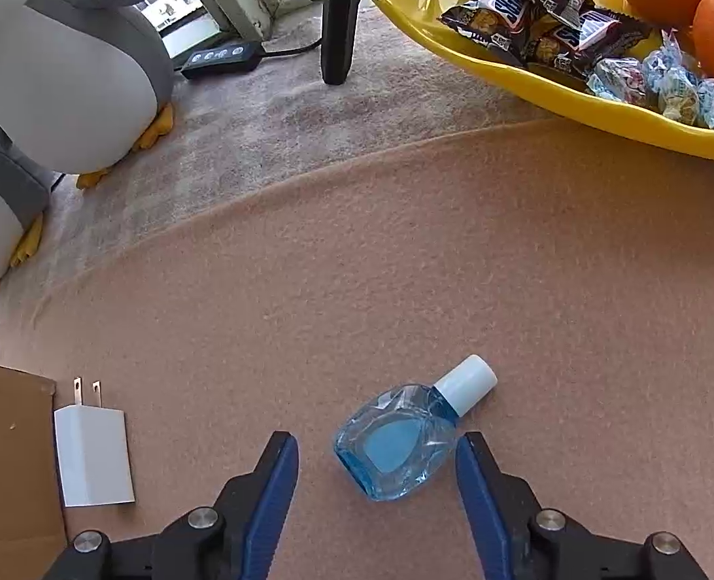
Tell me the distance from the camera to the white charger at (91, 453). 14.3 centimeters
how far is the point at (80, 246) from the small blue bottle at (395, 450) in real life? 26.0 centimeters
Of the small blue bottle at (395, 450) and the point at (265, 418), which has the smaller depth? The small blue bottle at (395, 450)
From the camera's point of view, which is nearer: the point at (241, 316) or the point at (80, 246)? The point at (241, 316)
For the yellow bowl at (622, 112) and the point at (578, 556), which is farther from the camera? The yellow bowl at (622, 112)
